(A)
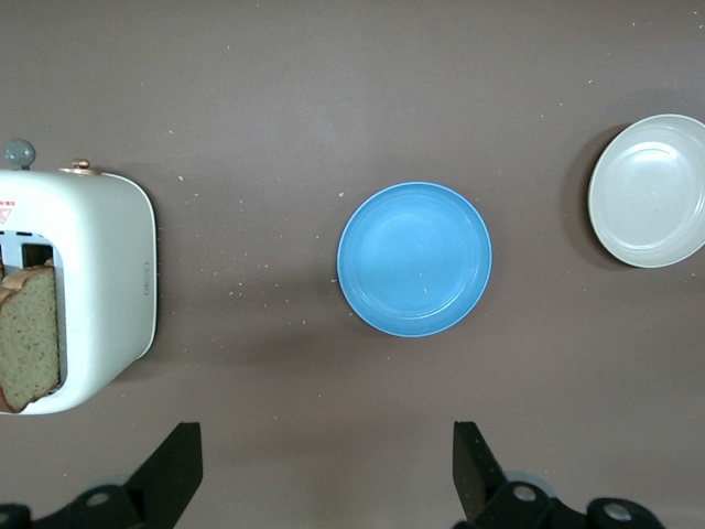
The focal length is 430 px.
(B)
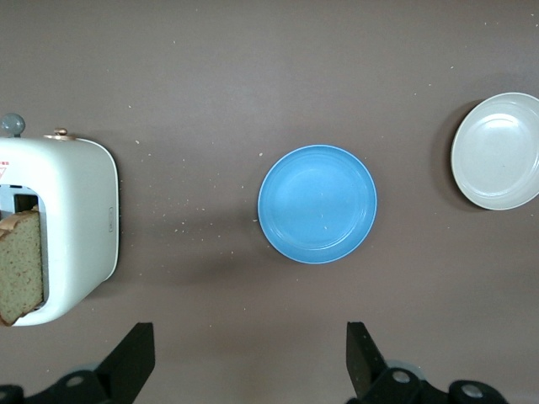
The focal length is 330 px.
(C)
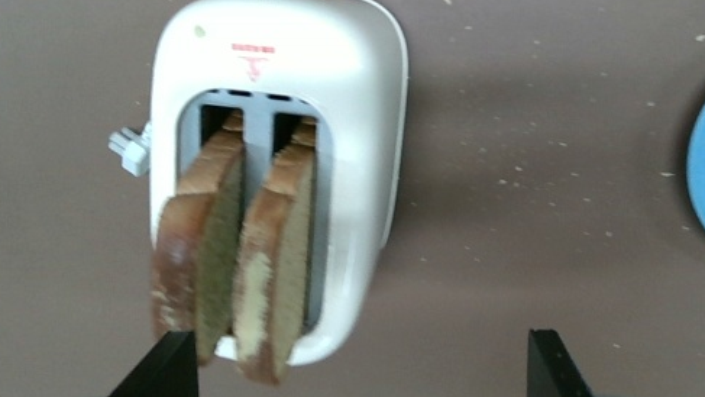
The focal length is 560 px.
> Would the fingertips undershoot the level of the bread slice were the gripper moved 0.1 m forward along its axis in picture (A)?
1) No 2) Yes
2) Yes
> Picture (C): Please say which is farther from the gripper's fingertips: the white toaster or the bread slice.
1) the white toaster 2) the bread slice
1) the white toaster
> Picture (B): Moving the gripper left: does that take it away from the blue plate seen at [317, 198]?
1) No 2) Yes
2) Yes
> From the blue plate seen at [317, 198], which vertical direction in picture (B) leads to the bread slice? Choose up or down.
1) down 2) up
1) down
